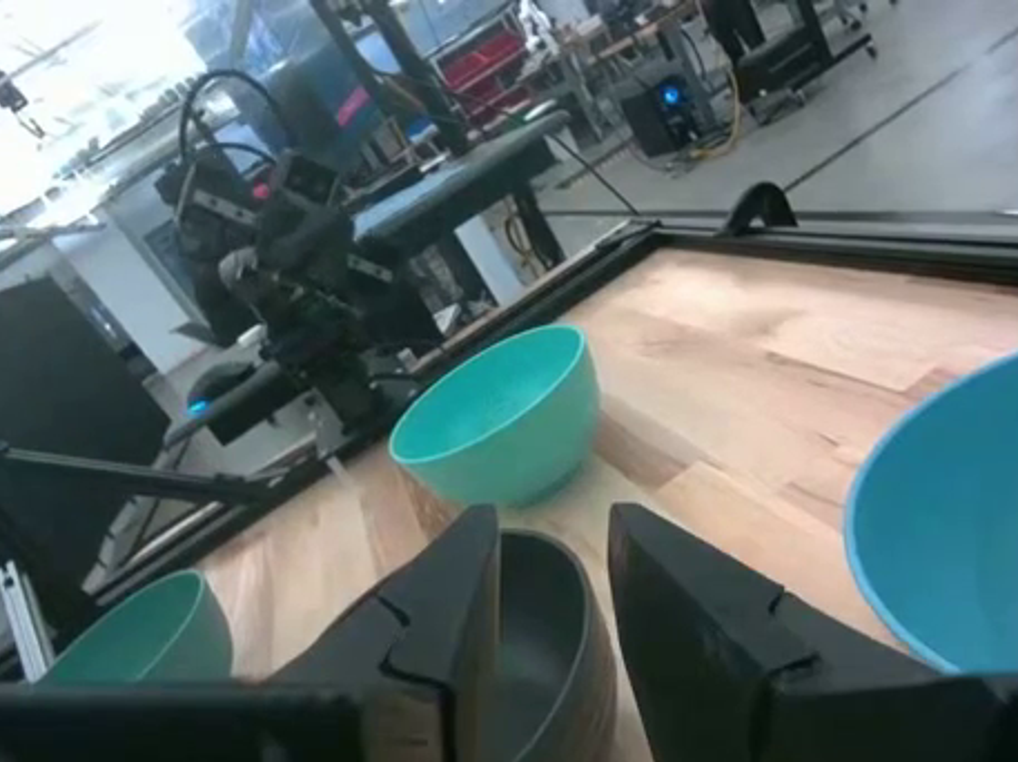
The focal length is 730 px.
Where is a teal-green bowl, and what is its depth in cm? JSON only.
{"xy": [493, 435], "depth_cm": 41.3}
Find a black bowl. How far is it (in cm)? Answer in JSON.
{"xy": [549, 720], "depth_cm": 22.1}
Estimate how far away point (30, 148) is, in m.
3.826
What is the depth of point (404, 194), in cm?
128.7
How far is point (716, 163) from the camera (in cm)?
405.7
